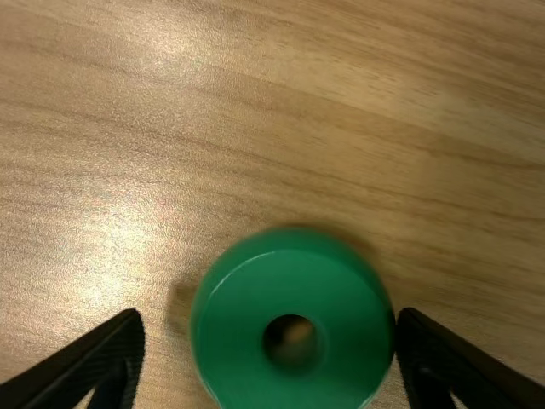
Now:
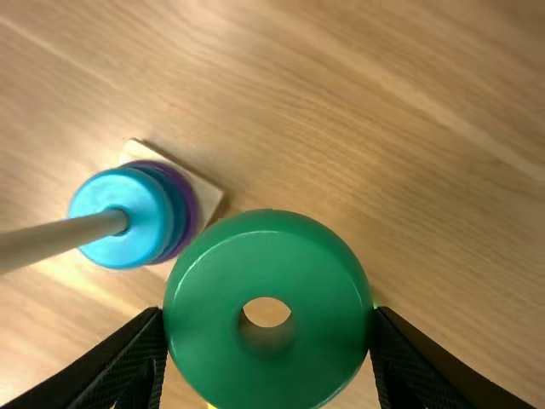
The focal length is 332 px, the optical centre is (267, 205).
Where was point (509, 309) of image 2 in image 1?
out of view
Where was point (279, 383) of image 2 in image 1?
moved
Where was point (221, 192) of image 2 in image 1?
out of view
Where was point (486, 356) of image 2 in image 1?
out of view
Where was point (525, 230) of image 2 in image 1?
out of view
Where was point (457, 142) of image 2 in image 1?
out of view
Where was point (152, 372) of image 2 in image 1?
on the gripper
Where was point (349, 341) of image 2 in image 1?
on the gripper
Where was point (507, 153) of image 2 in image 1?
out of view
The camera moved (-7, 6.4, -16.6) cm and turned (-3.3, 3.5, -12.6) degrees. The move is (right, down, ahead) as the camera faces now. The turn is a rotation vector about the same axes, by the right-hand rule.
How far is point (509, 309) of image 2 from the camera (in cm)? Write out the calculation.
Match in image 1: out of view, so can't triangulate
Estimated depth ≈ 28.6 cm
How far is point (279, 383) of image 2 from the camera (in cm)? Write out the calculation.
Match in image 1: it moved, so can't triangulate
Estimated depth ≈ 8.4 cm
